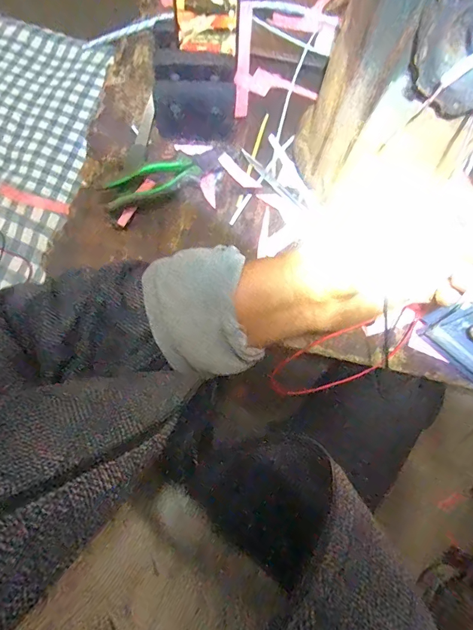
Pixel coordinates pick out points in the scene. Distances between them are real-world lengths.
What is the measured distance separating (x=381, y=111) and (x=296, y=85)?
0.790ft

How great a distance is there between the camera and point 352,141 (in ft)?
1.360

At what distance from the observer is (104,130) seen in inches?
20.64

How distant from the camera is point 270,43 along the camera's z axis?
568mm

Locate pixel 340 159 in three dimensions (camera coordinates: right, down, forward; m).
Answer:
(0.119, -0.177, 0.442)

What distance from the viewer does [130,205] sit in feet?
1.625

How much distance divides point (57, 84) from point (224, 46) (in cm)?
44.7

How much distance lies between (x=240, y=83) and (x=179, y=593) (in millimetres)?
602

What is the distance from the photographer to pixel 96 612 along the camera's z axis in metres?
0.176

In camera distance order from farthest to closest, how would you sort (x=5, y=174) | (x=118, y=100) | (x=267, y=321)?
(x=5, y=174) > (x=118, y=100) > (x=267, y=321)

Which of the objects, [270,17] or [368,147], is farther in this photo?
[270,17]

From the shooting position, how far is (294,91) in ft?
1.826

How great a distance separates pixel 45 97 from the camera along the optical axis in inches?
29.70

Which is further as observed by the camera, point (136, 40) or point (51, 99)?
point (51, 99)

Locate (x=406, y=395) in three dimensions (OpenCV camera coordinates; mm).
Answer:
(233, 111, 534)

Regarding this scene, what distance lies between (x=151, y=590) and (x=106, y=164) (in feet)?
1.626

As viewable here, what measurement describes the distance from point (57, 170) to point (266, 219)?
44.7cm

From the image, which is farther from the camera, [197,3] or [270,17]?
[270,17]

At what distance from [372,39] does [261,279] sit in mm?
232

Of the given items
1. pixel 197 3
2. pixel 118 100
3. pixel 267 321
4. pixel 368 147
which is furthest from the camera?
pixel 118 100

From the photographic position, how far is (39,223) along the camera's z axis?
70.5cm

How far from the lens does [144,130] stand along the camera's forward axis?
0.534 meters

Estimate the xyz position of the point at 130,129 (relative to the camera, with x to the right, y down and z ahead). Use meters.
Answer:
(-0.144, -0.254, 0.531)
